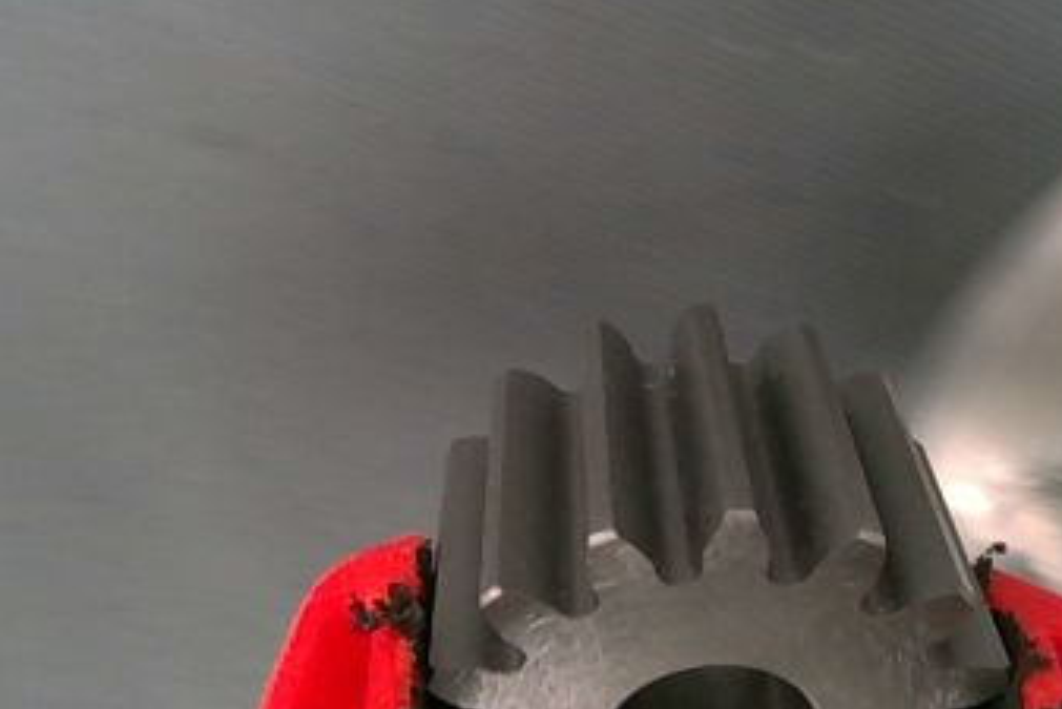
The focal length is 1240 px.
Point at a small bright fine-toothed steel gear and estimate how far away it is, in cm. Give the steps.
Pixel: (710, 612)
Endpoints: (433, 681), (956, 538)
Span in pixels = sqrt((956 - 433)^2 + (681 - 538)^2) = 542 px
Physical span: about 3.6 cm
Distance from the camera = focal length * physical span / span in pixels = 1240 * 3.6 / 542 = 8.2 cm
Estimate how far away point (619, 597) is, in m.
0.078
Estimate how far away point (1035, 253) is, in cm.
13.6
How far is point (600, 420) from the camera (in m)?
0.085
